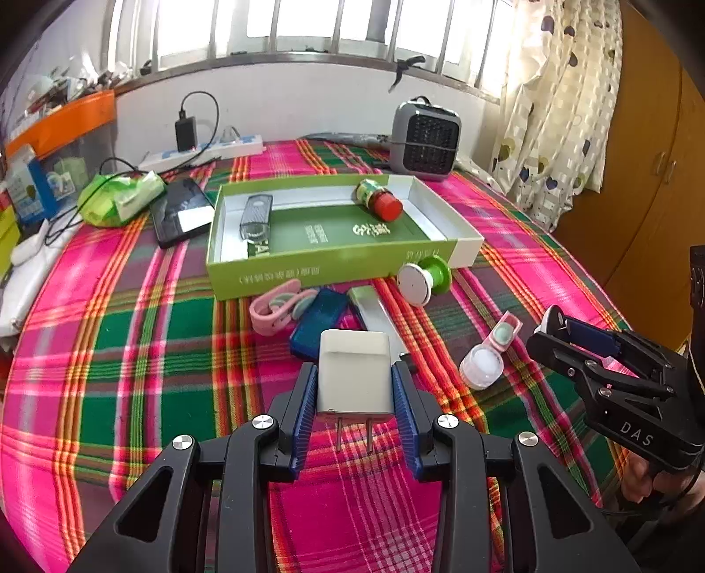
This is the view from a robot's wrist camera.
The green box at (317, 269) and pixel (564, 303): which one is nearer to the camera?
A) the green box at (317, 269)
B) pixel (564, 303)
A
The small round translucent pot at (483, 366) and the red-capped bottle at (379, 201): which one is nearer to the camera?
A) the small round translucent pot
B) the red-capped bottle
A
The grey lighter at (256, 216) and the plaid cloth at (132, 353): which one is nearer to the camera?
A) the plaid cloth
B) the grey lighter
A
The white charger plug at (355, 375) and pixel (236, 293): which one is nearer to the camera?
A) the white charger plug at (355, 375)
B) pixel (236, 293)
A
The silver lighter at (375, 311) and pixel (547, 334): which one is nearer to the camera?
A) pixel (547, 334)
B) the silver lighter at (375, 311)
A
